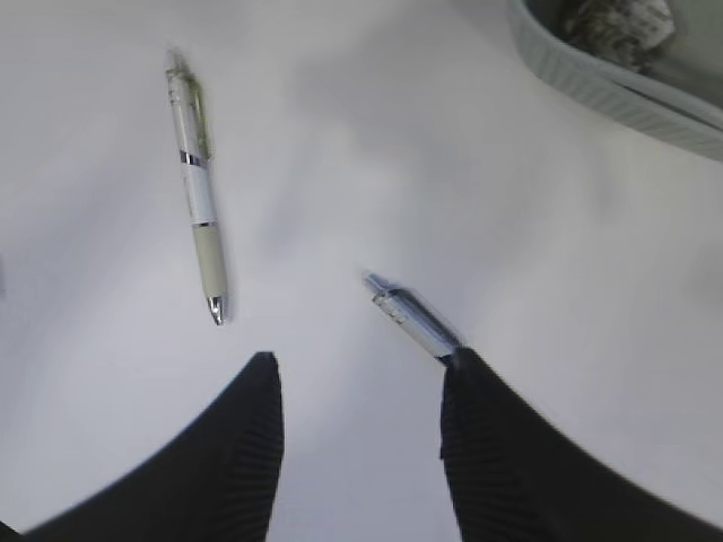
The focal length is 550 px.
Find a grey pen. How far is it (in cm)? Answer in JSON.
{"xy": [412, 320], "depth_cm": 28.0}
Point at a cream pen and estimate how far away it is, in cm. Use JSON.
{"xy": [194, 186], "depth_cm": 29.6}
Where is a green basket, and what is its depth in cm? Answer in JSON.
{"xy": [610, 85], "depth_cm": 18.9}
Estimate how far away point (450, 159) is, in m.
0.283
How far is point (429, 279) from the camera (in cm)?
28.7
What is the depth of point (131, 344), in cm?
31.7
